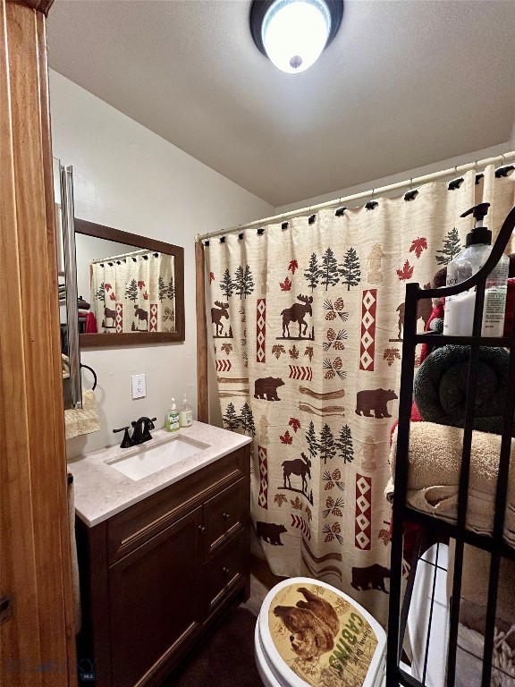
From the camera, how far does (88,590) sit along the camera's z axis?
2.60 feet

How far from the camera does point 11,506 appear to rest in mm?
417

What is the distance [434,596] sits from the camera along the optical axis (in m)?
0.61

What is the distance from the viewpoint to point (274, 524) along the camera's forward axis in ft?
5.06

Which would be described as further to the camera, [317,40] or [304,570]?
[304,570]

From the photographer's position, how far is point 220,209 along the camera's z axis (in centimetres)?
180

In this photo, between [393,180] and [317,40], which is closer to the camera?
[317,40]

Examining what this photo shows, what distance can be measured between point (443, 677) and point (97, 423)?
123 cm

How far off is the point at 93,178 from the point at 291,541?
2.13 metres

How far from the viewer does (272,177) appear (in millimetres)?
1782

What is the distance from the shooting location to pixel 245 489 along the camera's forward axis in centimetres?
134

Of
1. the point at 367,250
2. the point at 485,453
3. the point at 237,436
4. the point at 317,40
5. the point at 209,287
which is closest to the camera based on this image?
the point at 485,453

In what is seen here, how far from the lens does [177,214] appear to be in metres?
1.55

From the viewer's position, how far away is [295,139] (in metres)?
1.39

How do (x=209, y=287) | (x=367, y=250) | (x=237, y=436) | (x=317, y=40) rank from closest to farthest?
(x=317, y=40), (x=367, y=250), (x=237, y=436), (x=209, y=287)

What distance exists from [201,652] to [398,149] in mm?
2657

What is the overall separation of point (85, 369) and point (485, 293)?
1.39 meters

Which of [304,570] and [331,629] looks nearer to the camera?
[331,629]

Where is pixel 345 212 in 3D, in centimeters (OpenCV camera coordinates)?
(40, -60, 120)

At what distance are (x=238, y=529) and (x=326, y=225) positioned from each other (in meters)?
1.54

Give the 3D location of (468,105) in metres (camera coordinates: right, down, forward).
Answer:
(0.92, -1.04, 1.16)

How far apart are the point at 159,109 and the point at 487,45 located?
1297 mm

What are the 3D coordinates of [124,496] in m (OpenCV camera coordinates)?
(-0.44, 0.51, 0.88)
